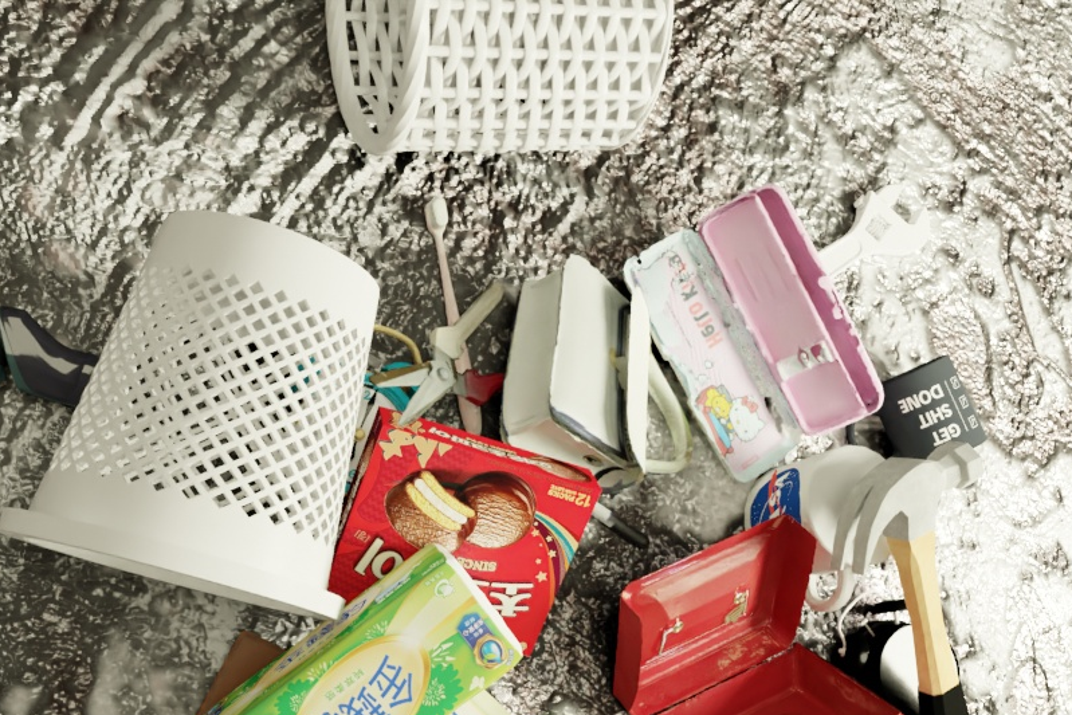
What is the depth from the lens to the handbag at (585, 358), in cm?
89.9
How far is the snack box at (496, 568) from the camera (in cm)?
82.6
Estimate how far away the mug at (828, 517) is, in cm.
95.0
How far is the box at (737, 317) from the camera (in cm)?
97.1
